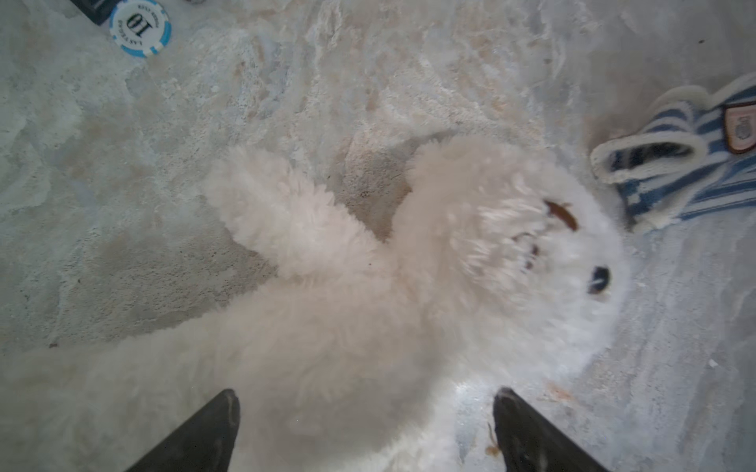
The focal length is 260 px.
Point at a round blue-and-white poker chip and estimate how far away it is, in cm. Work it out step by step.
Pixel: (140, 25)
Endpoints: (110, 28), (171, 28)
Apparent span = 171 − 110 = 61 px
Real span ≈ 4.1 cm
Distance from the camera = focal length × real span / apparent span = 260 × 4.1 / 61 = 17.5 cm
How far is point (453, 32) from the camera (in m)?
0.207
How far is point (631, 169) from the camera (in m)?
0.195
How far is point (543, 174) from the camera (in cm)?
10.6
